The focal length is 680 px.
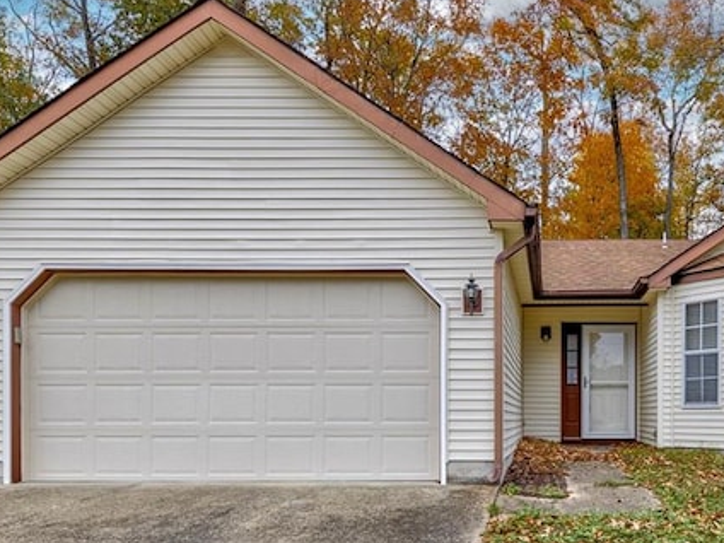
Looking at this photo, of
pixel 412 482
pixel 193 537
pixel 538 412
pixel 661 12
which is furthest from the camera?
pixel 661 12

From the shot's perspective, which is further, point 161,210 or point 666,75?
point 666,75

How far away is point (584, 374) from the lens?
12392 millimetres

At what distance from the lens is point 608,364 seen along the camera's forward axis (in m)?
12.4

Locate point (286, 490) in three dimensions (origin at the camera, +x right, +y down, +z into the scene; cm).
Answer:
(-77, 225, 701)

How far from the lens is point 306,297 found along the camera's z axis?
7725mm

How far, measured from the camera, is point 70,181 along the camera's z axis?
7.73 meters

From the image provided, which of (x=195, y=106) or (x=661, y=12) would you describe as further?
(x=661, y=12)

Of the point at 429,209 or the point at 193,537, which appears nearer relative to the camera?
the point at 193,537

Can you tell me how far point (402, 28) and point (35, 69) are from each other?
35.7 feet

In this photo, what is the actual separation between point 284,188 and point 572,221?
54.1 feet

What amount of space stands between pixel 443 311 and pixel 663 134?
18.5m

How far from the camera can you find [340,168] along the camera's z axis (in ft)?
24.9

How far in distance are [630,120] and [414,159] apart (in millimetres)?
16389

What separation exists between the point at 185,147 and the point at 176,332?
2072 mm

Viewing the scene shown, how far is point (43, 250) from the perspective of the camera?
7.71 m

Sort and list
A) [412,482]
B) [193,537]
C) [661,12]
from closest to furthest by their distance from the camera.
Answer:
[193,537], [412,482], [661,12]

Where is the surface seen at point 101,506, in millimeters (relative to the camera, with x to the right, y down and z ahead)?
(-2424, 2190, 6449)

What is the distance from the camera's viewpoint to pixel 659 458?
9.31 m

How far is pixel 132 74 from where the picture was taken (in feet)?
24.3

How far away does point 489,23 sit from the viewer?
20.2 m

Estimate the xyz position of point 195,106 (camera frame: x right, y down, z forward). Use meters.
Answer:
(-1.87, -1.85, 7.74)

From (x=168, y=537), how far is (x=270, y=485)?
201 cm
